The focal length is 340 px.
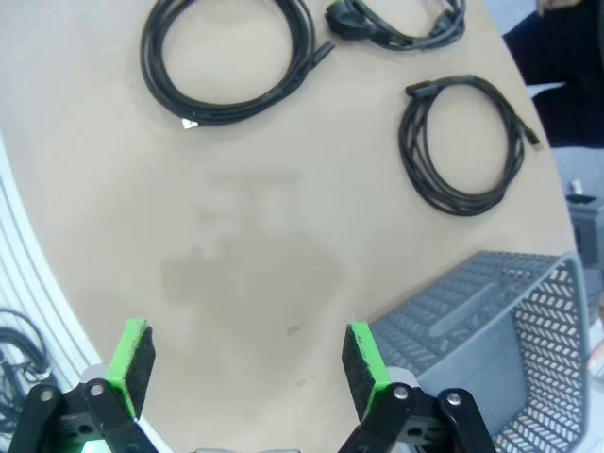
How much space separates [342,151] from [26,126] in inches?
13.06

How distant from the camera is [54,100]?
0.266 metres

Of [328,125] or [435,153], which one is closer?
[328,125]

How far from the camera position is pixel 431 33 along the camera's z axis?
313 mm

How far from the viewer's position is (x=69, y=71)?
0.873 feet

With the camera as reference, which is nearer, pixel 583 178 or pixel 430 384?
pixel 430 384

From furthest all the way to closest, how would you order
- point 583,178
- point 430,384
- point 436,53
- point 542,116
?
point 583,178 → point 542,116 → point 430,384 → point 436,53

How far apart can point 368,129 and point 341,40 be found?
10.0 centimetres

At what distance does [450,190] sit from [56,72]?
1.422 feet

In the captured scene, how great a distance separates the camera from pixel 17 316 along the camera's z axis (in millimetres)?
401

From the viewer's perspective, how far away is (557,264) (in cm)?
23.5

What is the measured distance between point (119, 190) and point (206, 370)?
194 mm

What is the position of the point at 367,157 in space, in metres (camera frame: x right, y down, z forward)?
(0.064, -0.075, 0.327)

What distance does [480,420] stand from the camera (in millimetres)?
76

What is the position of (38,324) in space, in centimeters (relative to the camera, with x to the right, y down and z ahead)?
(-41.1, 14.0, 40.9)

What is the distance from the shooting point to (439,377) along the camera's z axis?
359 millimetres

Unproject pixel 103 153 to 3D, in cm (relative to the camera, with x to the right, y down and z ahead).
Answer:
(-18.8, -7.6, 28.2)

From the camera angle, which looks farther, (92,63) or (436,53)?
(436,53)

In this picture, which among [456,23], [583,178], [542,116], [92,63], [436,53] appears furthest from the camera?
[583,178]

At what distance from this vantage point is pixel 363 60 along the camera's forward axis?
12.53 inches

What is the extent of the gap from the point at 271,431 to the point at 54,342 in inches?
14.30

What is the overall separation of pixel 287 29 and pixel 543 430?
1.968 feet

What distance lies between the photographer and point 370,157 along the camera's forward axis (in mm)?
327
